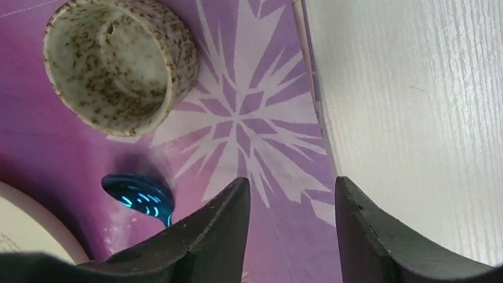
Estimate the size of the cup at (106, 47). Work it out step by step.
Physical size ≈ 6.9 cm
Endpoints: (61, 6), (172, 107)
Size in pixels = √((172 − 61)² + (107 − 6)²) = 150 px
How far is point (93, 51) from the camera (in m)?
0.21
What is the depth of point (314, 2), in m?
0.19
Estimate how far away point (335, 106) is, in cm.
21.3
